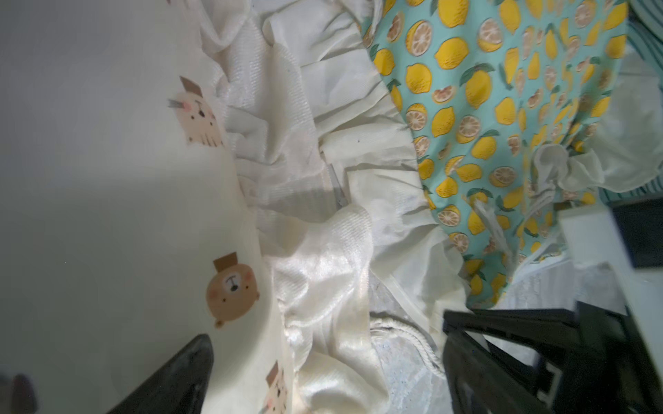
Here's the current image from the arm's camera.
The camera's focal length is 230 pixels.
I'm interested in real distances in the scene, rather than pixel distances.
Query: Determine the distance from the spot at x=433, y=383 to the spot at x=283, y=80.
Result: 315 mm
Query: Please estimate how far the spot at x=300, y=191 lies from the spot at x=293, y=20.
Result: 135 mm
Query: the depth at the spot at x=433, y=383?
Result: 244 mm
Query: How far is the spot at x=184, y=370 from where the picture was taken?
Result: 75 mm
